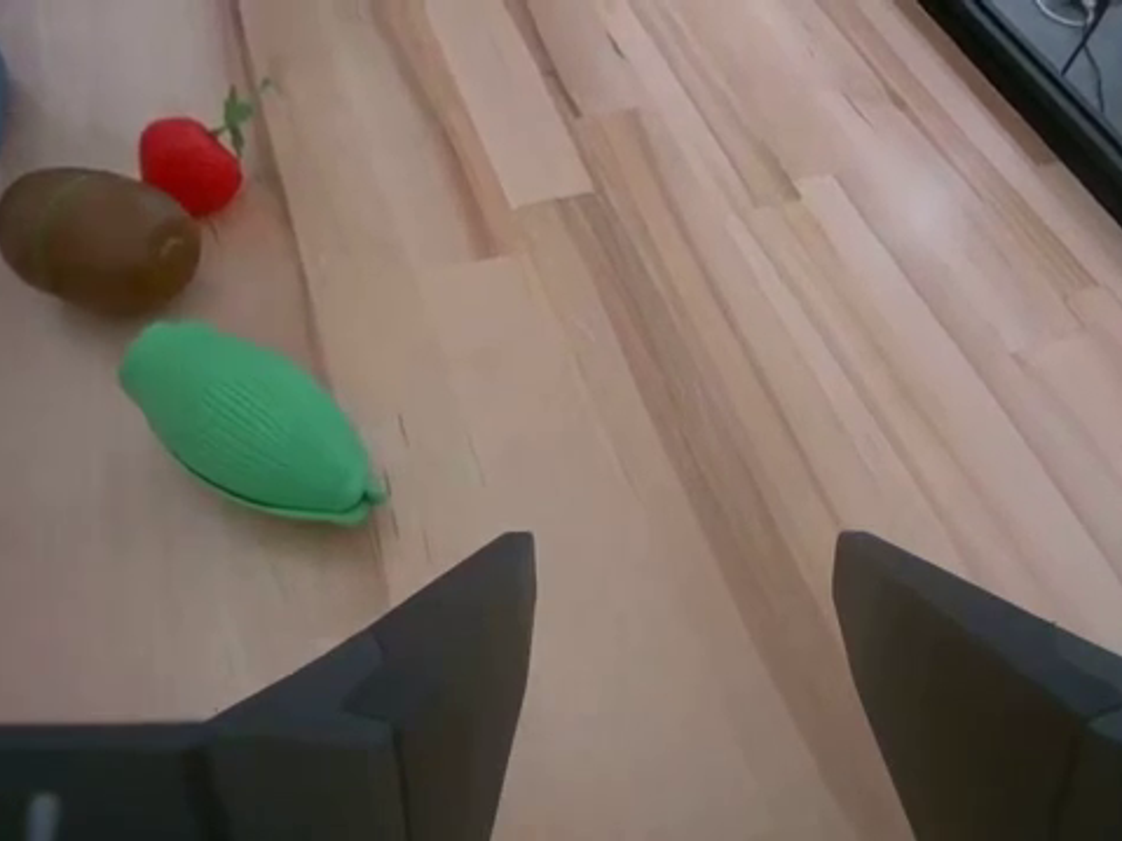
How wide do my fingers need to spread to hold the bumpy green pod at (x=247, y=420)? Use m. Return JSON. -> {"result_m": 0.046}
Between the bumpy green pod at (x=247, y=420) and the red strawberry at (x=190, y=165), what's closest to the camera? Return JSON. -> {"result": "bumpy green pod"}
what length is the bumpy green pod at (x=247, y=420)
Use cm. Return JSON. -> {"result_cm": 9.3}
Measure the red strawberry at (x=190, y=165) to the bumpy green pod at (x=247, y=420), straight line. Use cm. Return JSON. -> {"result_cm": 13.4}
